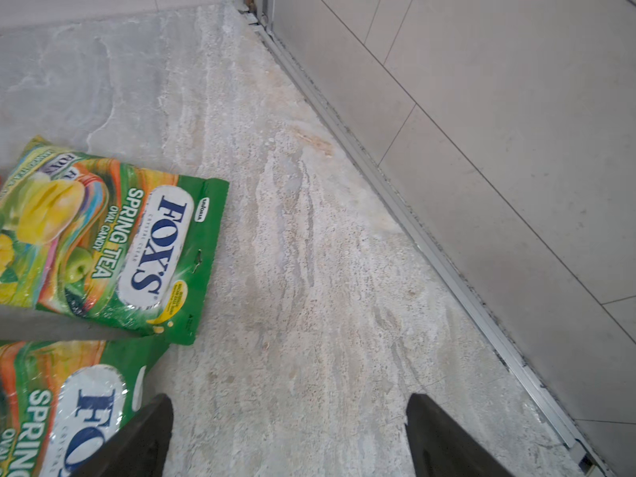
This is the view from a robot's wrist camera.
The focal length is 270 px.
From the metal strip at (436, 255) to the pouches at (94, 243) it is 31.4 centimeters.
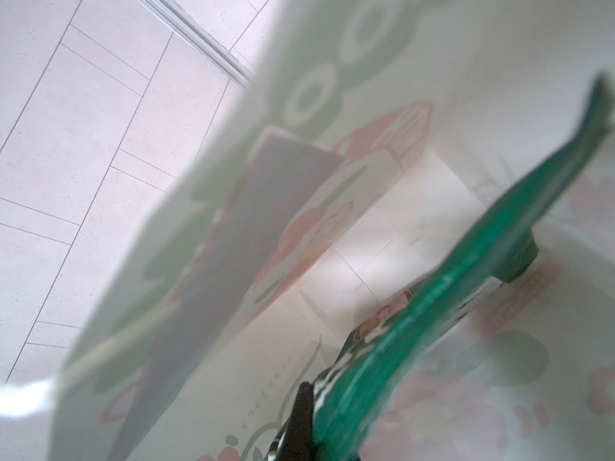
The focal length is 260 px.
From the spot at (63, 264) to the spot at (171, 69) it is 43.5 centimeters.
